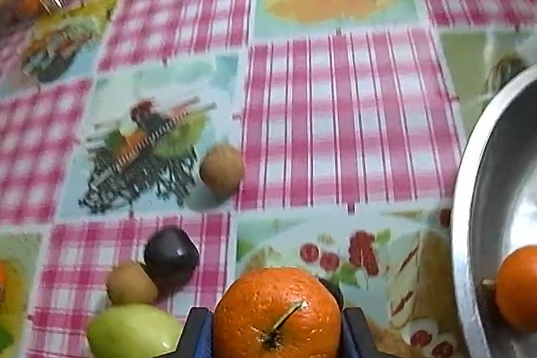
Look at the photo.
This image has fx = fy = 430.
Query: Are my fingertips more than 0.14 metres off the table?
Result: No.
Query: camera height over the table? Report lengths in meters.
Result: Roughly 0.190 metres.
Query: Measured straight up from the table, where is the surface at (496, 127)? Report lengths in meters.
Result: Roughly 0.031 metres.
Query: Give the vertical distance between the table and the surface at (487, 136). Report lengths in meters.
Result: Roughly 0.032 metres.
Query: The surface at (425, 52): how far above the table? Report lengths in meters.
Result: Roughly 0.000 metres.
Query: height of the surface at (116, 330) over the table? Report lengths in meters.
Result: Roughly 0.034 metres.
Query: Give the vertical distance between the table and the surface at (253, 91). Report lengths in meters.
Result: Roughly 0.000 metres.
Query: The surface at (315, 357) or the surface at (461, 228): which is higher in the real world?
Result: The surface at (315, 357).
